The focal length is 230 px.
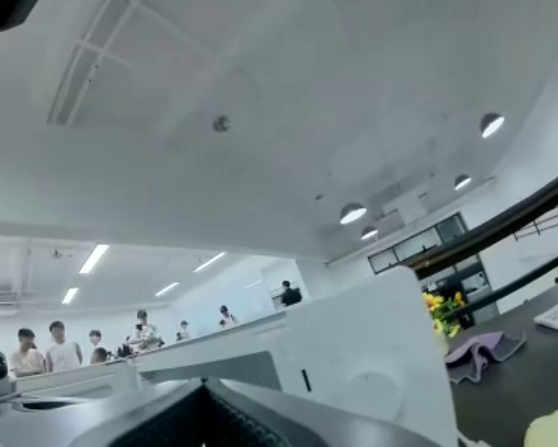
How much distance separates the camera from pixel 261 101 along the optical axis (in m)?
2.96

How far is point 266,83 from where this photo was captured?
2.78 metres

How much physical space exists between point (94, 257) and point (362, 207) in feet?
15.45

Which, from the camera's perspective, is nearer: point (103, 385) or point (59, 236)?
point (103, 385)

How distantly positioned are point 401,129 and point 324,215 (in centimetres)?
265.1

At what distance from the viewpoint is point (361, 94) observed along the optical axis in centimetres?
350.0

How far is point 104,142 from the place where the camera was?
2.02m

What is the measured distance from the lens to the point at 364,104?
369.9cm

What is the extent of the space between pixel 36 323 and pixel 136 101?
5821 millimetres

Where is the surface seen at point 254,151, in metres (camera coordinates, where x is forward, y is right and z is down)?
(3.569, -0.351, -1.113)

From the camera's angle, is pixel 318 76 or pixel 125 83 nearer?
pixel 125 83

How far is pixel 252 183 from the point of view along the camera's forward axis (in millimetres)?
4125

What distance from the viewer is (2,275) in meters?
2.29

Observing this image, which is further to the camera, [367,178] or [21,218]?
[367,178]

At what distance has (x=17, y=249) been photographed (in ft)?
7.33

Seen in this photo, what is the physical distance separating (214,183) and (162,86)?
1.54 meters

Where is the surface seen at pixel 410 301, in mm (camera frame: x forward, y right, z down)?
(141, 87, 46)

